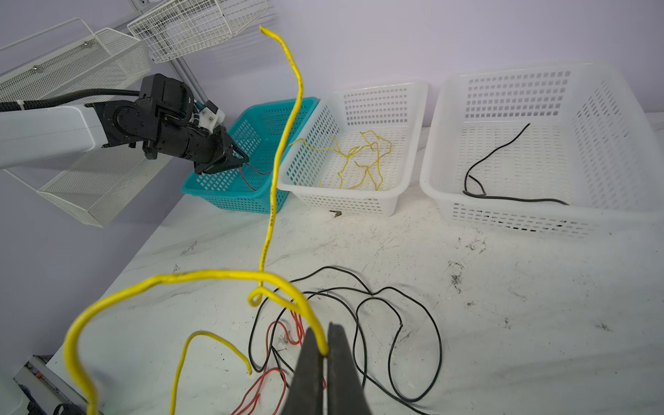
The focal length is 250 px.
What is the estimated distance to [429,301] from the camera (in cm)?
37.6

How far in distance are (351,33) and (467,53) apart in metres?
0.249

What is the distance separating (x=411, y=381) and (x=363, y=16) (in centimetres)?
61.9

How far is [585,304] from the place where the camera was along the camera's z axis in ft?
1.071

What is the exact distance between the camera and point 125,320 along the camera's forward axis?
51.1cm

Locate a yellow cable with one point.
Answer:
(272, 221)

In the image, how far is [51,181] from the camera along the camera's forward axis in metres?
0.495

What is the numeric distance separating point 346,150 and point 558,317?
1.588 feet

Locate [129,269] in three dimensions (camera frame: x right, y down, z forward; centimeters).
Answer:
(-51.4, 14.6, 60.8)

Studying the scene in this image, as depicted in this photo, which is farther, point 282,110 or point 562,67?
point 282,110

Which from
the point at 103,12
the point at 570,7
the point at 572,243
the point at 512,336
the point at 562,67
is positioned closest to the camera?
the point at 512,336

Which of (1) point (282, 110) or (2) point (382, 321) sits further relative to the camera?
(1) point (282, 110)

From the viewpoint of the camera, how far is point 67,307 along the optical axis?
55.4 cm

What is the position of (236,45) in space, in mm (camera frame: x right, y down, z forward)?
(-261, -416, 647)

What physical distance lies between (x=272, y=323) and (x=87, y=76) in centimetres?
54.7

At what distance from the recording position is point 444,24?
1.590 ft

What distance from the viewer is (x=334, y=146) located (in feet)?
2.163

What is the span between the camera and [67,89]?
16.20 inches
